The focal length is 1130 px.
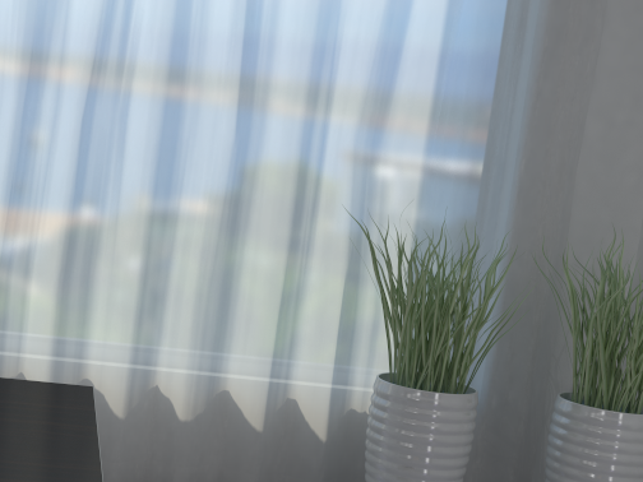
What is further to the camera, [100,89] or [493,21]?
[493,21]

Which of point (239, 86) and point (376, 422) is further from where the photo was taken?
point (239, 86)

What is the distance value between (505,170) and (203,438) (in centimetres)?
166

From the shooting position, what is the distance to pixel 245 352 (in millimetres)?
4619

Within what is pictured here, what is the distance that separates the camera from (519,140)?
4828 millimetres

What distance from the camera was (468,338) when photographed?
14.1ft

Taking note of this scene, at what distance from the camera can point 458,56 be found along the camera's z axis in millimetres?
4719

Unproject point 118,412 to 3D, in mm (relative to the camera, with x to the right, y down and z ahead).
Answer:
(-817, 690, 4476)

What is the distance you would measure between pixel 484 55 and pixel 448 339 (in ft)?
4.24

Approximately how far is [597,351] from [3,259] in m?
2.28

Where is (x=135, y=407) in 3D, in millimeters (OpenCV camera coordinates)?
(-751, 675, 4518)

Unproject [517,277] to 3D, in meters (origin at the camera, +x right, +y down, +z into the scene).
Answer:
(0.82, 0.16, 4.86)

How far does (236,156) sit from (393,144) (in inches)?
25.9

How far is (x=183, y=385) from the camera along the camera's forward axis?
4533 millimetres

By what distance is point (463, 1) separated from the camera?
15.3 ft

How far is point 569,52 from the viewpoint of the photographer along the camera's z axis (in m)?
4.79

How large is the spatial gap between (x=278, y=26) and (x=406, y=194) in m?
0.86

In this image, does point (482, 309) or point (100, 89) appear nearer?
point (482, 309)

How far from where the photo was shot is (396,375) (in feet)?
14.6

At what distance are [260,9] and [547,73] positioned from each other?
1.22 metres

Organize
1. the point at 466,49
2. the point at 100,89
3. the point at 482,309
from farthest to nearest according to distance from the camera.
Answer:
the point at 466,49, the point at 100,89, the point at 482,309

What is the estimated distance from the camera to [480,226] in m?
4.75

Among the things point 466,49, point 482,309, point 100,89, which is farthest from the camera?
point 466,49
